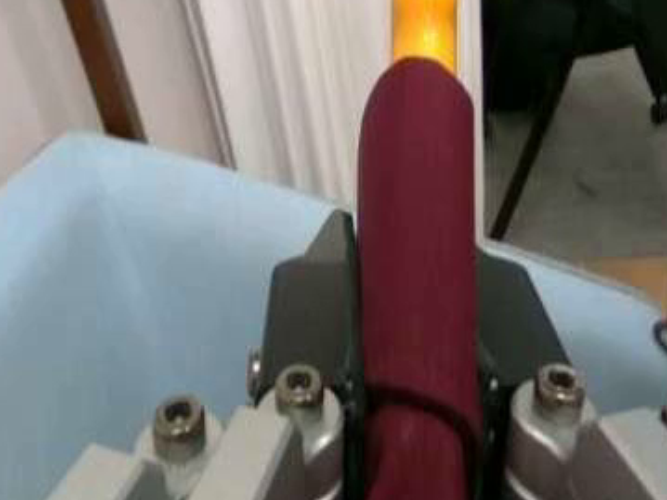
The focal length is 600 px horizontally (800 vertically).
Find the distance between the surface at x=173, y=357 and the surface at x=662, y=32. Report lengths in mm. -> approx. 983 mm
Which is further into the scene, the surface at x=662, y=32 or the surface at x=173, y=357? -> the surface at x=662, y=32
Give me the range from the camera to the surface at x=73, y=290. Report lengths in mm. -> approx. 679 mm
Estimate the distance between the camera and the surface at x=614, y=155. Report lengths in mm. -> approx. 1737 mm
